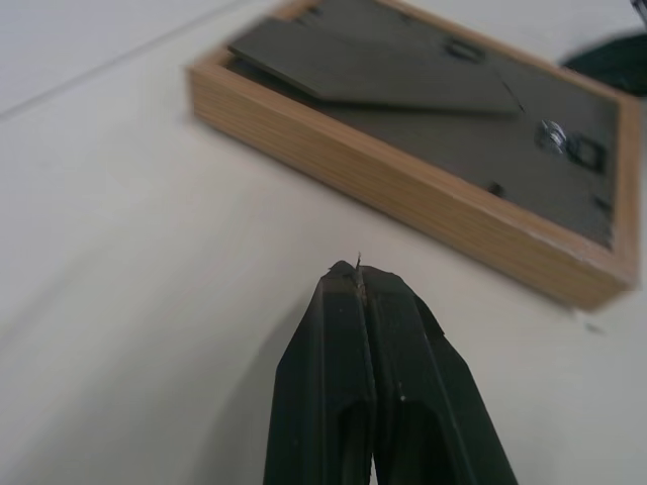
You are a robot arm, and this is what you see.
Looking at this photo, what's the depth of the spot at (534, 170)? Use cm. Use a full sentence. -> The spot at (534, 170) appears at a camera distance of 13.7 centimeters.
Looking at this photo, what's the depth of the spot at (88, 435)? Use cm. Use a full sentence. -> The spot at (88, 435) appears at a camera distance of 8.8 centimeters.
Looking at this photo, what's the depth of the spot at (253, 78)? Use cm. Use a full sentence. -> The spot at (253, 78) appears at a camera distance of 13.9 centimeters.
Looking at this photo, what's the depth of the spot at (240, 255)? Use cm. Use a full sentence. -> The spot at (240, 255) appears at a camera distance of 12.0 centimeters.
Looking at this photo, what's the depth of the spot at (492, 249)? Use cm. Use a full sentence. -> The spot at (492, 249) appears at a camera distance of 12.6 centimeters.
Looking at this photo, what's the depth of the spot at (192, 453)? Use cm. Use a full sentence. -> The spot at (192, 453) appears at a camera distance of 8.8 centimeters.
